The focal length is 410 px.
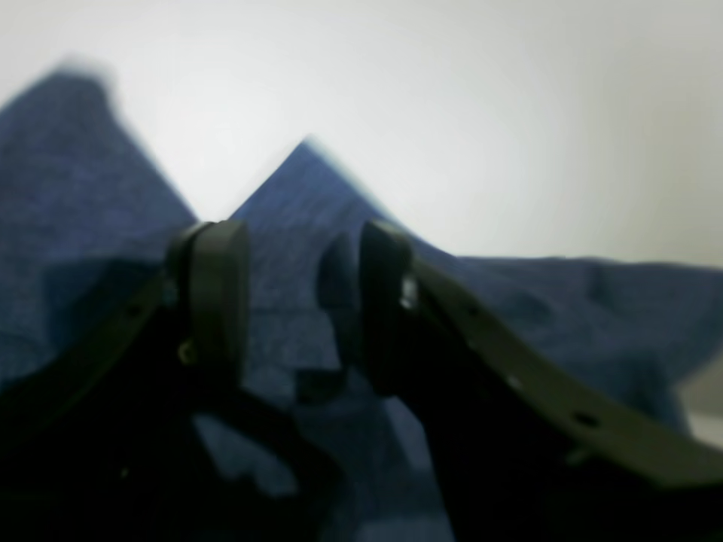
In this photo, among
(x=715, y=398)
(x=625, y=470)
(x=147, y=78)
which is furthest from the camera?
(x=715, y=398)

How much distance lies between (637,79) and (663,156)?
3.3cm

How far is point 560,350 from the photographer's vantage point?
146 mm

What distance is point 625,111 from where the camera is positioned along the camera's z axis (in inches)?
6.62

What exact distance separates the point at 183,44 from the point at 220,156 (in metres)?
0.030

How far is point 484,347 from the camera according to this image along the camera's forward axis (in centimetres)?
6.8

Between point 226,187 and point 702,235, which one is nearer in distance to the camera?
point 226,187

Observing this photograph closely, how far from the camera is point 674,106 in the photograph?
17.8cm

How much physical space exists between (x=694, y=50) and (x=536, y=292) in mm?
128

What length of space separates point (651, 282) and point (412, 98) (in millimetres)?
113

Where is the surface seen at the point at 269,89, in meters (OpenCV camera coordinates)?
(-0.026, -0.052, 0.116)

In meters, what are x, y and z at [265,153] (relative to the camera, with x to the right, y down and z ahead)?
(-0.028, -0.034, 0.117)

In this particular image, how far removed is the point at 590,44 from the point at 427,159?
0.266 ft

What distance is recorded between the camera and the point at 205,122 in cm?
11.0

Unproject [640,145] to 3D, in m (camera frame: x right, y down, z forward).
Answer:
(0.110, -0.050, 0.173)

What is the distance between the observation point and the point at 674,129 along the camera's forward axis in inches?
7.08

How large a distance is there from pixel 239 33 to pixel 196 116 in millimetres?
26

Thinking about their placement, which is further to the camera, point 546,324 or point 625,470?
point 546,324

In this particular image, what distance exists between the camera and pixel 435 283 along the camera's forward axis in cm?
8.7

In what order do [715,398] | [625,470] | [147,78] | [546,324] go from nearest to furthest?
[625,470], [147,78], [546,324], [715,398]

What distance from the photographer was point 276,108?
0.384 feet

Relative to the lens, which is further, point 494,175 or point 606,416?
point 494,175

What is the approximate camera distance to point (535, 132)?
151 mm
